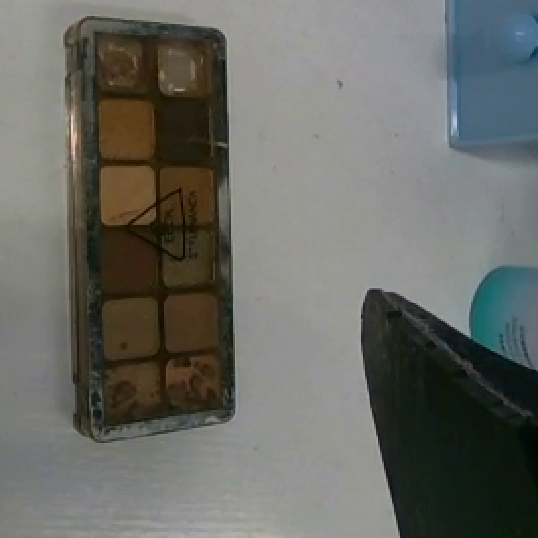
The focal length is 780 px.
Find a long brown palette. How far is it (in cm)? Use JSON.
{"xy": [148, 125], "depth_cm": 24.6}
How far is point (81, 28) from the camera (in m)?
0.23
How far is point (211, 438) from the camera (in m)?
0.26
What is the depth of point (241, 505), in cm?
26.8
